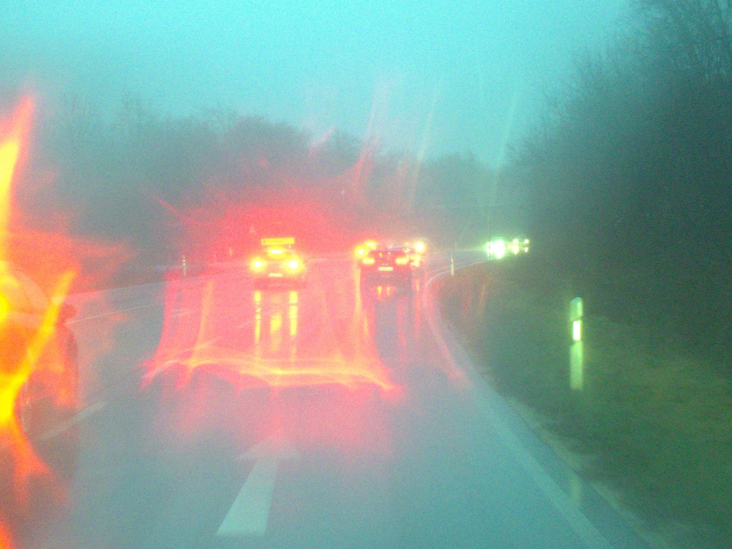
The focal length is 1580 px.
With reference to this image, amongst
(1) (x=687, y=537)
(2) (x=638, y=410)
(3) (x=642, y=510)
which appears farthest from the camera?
(2) (x=638, y=410)

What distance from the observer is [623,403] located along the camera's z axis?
14871 millimetres

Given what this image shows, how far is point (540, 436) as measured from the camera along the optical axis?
12.9m

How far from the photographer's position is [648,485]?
1012 centimetres

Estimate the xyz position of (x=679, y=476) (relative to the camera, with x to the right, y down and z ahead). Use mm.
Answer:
(2112, 1349, 10682)

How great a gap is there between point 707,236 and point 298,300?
2602cm

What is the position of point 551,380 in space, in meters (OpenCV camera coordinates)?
(1.90, 1.08, 16.26)

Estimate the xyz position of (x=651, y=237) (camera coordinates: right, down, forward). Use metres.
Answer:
(7.29, -0.93, 40.47)

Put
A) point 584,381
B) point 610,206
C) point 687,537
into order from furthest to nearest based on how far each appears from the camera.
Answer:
1. point 610,206
2. point 584,381
3. point 687,537

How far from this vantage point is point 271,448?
11.9 metres

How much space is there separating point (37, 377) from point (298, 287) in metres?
46.6

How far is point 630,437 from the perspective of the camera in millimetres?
13099

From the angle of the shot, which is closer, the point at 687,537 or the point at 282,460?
the point at 687,537

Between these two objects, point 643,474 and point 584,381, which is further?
point 584,381

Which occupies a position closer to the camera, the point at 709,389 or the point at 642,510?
the point at 642,510

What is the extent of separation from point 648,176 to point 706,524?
36.7 meters

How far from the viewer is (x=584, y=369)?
16.2m

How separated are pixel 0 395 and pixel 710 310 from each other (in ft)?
71.9

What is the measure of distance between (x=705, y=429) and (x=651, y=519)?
3.85 m

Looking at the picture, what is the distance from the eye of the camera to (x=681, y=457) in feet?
37.3

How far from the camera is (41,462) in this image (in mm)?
11269

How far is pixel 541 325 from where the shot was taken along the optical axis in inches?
637

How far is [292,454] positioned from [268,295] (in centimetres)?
4658
